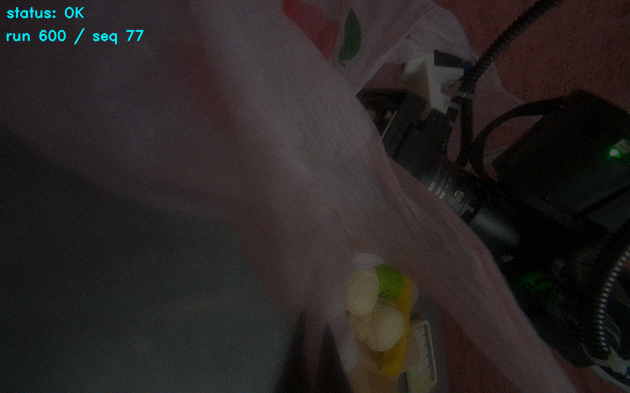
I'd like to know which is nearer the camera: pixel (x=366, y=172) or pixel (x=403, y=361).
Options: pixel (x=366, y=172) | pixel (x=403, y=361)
pixel (x=366, y=172)
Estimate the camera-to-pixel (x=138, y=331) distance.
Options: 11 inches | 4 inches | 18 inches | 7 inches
7 inches
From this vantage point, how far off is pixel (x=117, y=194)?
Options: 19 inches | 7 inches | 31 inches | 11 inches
7 inches
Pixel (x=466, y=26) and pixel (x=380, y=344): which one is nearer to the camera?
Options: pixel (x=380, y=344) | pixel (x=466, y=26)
pixel (x=380, y=344)
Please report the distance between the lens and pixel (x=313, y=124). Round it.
3 inches.
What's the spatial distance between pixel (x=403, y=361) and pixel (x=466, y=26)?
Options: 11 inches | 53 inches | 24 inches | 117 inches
24 inches
